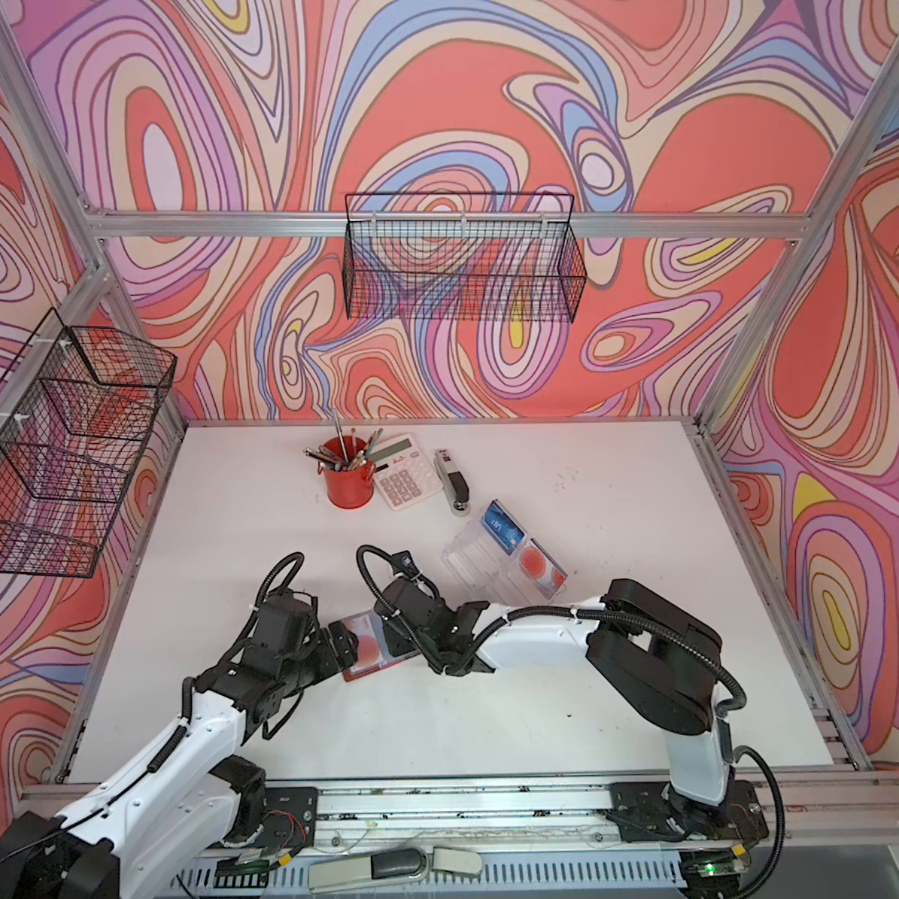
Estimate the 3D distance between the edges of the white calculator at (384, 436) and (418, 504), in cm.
16.0
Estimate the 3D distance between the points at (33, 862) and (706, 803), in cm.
66.2
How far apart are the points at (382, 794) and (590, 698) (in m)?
0.346
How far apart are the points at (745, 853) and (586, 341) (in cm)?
88.2
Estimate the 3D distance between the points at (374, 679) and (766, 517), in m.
0.810
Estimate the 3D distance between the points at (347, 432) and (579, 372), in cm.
52.5
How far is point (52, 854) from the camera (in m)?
0.438
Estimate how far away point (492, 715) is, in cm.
83.8
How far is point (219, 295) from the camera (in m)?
1.044
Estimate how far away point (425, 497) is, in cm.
110.0
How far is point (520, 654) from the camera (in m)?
0.615
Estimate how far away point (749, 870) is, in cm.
70.3
